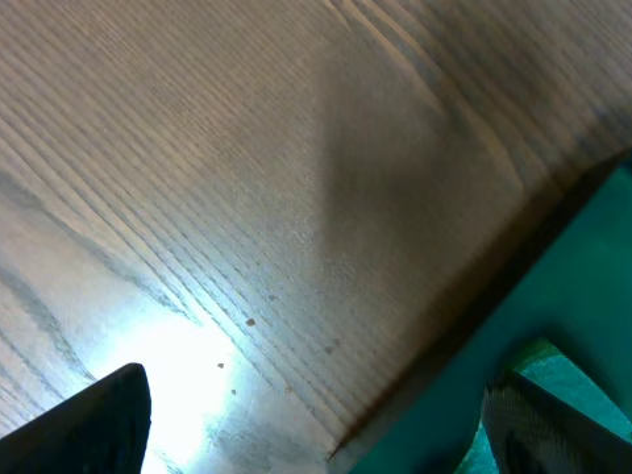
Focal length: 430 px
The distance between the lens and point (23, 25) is 23.8 centimetres.
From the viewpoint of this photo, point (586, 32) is 24.9 centimetres away.
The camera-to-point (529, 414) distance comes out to 7.6 centimetres.
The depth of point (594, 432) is 6.4 centimetres.
